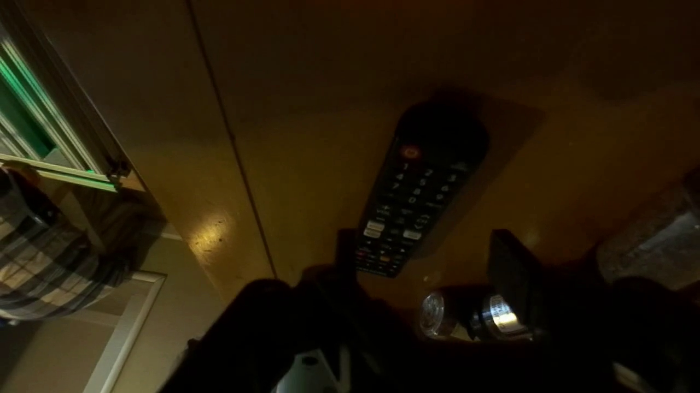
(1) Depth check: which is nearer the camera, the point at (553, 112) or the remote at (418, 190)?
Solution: The point at (553, 112)
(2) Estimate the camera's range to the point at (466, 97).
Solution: 181 millimetres
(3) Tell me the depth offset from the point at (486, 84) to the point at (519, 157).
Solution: 36 millimetres
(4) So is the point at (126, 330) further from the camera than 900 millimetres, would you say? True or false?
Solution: True
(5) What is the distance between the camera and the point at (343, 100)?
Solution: 194 millimetres
